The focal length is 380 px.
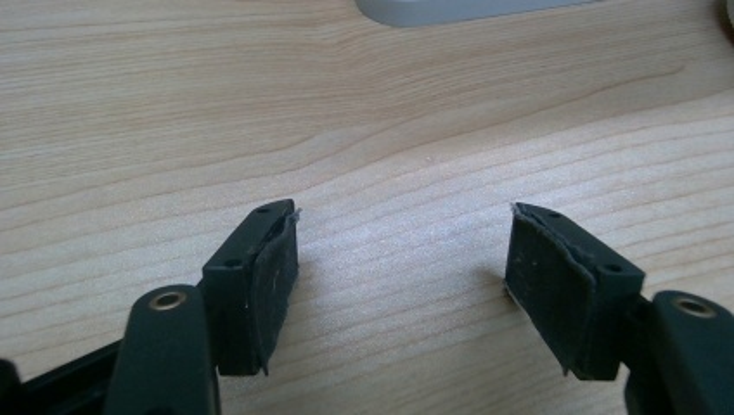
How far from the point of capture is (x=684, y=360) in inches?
2.00

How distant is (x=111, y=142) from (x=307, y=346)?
0.330 feet

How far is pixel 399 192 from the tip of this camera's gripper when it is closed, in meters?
0.016

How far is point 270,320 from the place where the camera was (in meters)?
0.076

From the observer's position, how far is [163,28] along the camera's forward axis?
16.3cm

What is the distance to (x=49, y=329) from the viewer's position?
99 mm

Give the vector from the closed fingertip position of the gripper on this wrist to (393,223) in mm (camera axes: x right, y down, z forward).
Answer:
(-1, -2, 3)

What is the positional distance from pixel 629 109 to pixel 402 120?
0.290 feet

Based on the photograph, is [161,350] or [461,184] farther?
[461,184]

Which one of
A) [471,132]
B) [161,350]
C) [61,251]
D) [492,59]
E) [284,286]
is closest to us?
[161,350]

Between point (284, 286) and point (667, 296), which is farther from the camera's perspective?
point (284, 286)

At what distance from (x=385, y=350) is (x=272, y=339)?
0.110ft

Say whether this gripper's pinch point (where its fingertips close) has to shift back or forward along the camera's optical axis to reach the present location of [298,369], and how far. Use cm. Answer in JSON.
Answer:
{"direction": "back", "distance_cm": 1.8}

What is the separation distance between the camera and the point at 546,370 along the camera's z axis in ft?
0.316

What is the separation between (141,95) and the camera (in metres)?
0.142

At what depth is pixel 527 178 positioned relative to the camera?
127 millimetres

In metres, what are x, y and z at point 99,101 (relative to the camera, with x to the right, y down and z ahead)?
(-0.101, -0.040, 0.141)

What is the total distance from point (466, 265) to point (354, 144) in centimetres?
5.6

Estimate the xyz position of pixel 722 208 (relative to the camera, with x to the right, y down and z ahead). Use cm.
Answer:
(11.6, 0.0, 12.2)

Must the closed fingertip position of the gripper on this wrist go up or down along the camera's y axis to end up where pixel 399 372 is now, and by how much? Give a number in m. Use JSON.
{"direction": "down", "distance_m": 0.035}

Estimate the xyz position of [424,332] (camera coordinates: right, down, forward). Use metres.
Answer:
(0.015, 0.034, 0.101)

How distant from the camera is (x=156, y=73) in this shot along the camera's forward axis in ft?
0.488

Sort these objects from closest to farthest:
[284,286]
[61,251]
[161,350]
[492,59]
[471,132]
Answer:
[161,350] < [284,286] < [61,251] < [471,132] < [492,59]

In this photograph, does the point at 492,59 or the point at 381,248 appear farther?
the point at 492,59

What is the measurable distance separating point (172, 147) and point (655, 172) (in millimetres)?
168

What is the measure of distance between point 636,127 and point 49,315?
0.200 meters

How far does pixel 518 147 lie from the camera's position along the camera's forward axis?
0.133 m
